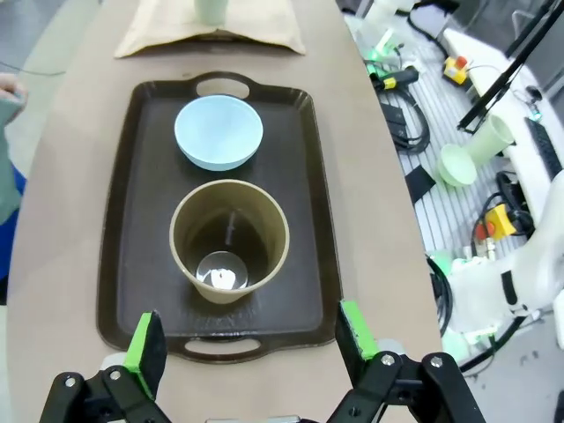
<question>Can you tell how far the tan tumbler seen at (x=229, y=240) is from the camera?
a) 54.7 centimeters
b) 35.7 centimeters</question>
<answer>b) 35.7 centimeters</answer>
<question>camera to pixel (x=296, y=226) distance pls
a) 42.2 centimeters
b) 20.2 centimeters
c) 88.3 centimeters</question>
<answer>a) 42.2 centimeters</answer>
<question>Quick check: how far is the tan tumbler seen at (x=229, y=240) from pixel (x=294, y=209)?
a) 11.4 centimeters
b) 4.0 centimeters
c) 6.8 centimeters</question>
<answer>a) 11.4 centimeters</answer>
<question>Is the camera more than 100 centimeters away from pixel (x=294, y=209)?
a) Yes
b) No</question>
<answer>b) No</answer>
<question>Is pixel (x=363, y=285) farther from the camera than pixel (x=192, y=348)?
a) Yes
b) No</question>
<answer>a) Yes</answer>
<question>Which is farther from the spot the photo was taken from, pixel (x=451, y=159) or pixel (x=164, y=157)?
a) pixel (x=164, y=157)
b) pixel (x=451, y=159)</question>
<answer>b) pixel (x=451, y=159)</answer>
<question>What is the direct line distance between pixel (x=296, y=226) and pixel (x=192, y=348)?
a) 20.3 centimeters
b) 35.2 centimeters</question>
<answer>a) 20.3 centimeters</answer>
